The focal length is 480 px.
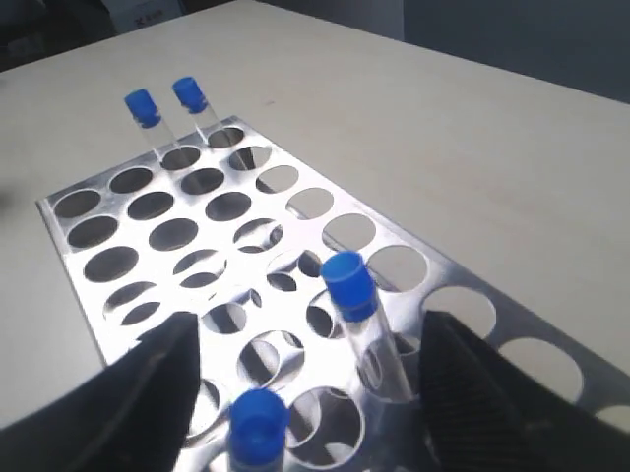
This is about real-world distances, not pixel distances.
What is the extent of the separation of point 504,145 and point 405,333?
268 mm

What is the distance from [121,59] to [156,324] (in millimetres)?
609

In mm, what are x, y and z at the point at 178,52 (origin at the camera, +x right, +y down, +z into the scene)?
(-184, -222, 666)

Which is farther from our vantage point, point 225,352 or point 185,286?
point 185,286

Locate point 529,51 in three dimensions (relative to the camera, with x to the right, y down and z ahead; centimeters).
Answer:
(34.3, -26.1, 77.9)

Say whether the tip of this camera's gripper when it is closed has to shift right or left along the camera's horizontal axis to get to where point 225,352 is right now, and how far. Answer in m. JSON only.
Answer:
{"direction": "left", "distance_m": 0.028}

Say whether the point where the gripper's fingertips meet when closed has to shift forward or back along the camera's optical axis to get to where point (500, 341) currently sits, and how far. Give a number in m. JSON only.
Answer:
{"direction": "forward", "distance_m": 0.020}

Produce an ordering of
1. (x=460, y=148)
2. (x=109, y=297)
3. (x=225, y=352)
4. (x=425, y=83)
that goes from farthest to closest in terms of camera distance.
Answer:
(x=425, y=83), (x=460, y=148), (x=109, y=297), (x=225, y=352)

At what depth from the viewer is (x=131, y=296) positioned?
7.03 inches

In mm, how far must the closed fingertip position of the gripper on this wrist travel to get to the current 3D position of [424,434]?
39

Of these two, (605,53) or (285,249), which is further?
(605,53)

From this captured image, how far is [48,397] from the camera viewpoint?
242 millimetres

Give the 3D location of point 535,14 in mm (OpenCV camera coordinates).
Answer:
(336, -305, 743)

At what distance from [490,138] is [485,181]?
0.061 m

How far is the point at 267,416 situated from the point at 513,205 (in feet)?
0.844

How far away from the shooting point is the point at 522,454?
69mm

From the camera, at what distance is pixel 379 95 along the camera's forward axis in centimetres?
47.1

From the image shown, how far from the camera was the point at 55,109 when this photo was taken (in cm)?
55.5

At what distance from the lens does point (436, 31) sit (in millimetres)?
951

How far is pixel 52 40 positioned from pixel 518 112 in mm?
1768

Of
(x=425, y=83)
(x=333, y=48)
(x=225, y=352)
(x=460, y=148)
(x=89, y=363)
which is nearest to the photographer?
(x=225, y=352)

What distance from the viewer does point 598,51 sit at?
67.9 cm

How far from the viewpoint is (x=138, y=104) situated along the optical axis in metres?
0.226

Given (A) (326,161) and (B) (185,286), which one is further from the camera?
(A) (326,161)

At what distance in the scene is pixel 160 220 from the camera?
21.2 cm

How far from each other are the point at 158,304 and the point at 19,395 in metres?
0.131

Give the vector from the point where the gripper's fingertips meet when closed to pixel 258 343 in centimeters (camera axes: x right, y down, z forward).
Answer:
(-1.7, 1.0, 3.9)
